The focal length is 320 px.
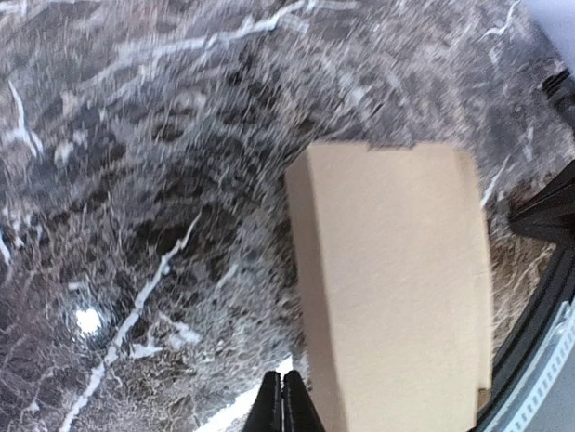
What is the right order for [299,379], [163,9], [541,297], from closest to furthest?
[299,379]
[163,9]
[541,297]

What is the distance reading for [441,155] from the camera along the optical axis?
162mm

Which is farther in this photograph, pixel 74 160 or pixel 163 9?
pixel 163 9

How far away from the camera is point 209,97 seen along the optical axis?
0.190 m

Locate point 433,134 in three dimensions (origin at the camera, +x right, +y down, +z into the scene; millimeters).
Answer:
(115, -64, 229)

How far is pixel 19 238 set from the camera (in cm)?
14.9

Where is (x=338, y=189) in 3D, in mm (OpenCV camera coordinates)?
(24, -12, 146)

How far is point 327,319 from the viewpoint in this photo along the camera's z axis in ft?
0.460

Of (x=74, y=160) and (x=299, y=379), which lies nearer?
(x=299, y=379)

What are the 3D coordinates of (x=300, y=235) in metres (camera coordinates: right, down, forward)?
(0.007, 0.010, 0.170)

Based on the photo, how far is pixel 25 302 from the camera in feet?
0.475

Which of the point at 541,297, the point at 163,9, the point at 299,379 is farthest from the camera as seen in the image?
the point at 541,297

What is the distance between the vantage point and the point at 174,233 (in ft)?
0.572

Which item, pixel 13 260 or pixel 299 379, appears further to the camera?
pixel 13 260

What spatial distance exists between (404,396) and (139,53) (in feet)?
0.865

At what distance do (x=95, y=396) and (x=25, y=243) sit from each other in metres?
0.103

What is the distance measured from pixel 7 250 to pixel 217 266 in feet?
0.458

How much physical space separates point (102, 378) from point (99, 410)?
23 mm

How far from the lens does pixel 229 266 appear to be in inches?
7.08

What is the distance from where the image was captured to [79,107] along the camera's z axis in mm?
168

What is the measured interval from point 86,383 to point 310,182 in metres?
0.177

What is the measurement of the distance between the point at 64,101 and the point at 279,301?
0.626ft

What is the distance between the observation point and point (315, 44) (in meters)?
0.214
